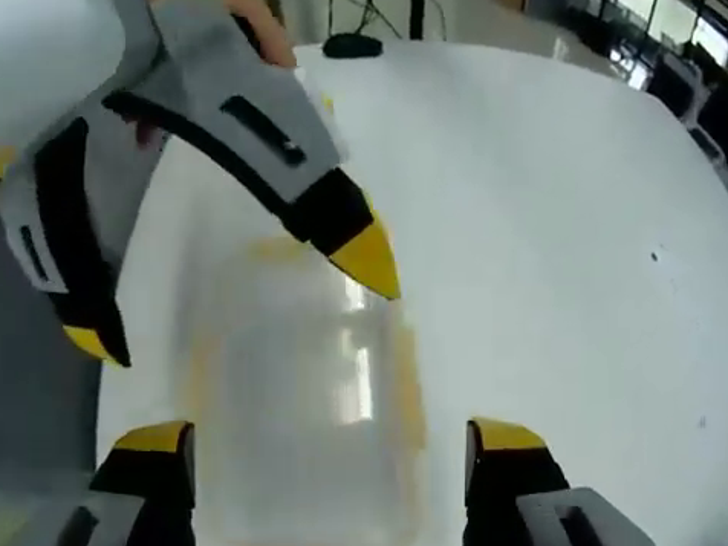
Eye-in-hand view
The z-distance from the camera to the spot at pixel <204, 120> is 6.9 cm.
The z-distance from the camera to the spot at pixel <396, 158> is 32.4 cm.
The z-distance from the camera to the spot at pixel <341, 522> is 17.2 cm.
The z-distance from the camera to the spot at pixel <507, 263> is 26.7 cm.
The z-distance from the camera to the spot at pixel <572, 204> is 30.5 cm.
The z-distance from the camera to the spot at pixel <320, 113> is 8.1 cm.
